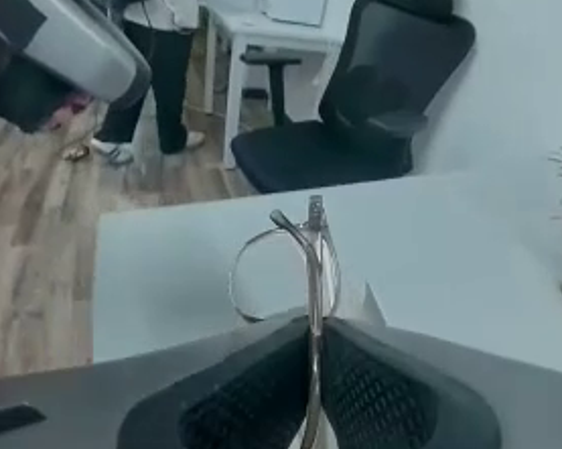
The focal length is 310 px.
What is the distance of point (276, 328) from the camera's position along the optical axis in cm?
10.6

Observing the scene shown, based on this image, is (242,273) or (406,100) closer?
(242,273)

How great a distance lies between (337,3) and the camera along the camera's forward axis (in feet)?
4.506

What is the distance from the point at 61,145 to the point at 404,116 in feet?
6.646

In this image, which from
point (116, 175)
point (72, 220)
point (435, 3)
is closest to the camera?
point (435, 3)

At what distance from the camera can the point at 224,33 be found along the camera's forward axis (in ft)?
4.510

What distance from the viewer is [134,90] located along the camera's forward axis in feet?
0.409

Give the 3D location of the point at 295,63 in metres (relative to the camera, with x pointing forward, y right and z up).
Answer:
(1.066, 0.045, 0.610)

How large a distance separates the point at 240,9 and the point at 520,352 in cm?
203.6

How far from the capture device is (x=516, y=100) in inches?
27.71

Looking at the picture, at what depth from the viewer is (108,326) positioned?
0.231 m

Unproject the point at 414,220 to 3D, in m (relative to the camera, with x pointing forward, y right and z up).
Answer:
(0.377, 0.174, 0.002)

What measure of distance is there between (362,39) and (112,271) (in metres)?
1.196

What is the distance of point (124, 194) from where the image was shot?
1526 millimetres

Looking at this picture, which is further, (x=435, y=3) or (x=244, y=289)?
(x=435, y=3)

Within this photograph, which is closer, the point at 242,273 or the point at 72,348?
the point at 242,273

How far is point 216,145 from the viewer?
6.331ft

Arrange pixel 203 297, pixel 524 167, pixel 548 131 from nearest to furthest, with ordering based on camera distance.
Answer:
1. pixel 203 297
2. pixel 524 167
3. pixel 548 131

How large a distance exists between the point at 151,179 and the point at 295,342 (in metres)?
1.703

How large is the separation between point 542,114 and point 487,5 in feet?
1.322

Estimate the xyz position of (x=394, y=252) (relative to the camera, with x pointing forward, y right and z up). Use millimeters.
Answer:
(332, 127, -34)

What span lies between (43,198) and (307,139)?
139.0cm

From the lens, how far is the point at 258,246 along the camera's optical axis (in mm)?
314
